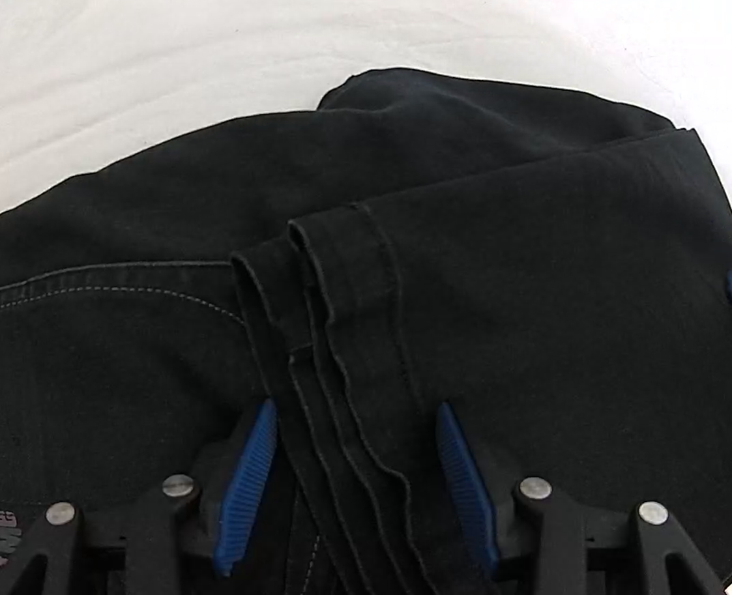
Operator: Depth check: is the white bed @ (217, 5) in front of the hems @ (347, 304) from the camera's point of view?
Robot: no
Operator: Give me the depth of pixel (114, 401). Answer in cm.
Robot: 11.1 cm
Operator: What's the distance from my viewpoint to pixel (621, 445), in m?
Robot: 0.123 m
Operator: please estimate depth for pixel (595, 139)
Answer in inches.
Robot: 7.0 in
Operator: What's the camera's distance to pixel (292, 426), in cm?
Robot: 11.4 cm
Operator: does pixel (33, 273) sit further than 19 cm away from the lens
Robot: no
